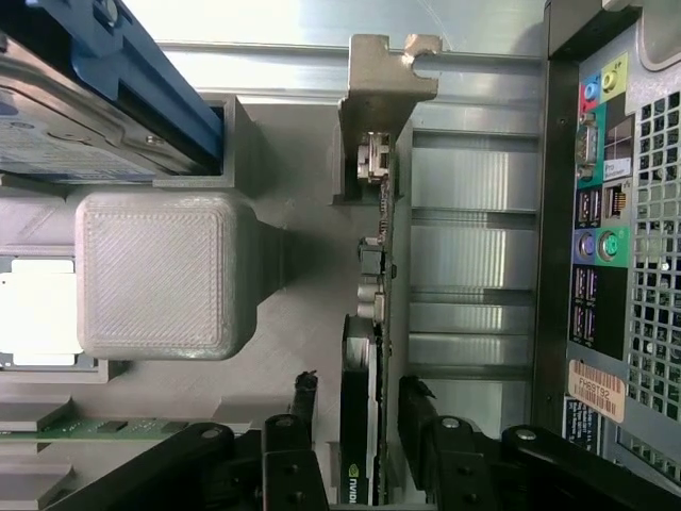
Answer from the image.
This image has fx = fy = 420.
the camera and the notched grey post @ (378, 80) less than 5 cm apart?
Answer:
no
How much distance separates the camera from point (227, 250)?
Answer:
around 6.9 cm
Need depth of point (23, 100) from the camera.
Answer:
around 8.9 cm
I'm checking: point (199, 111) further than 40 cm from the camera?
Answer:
no
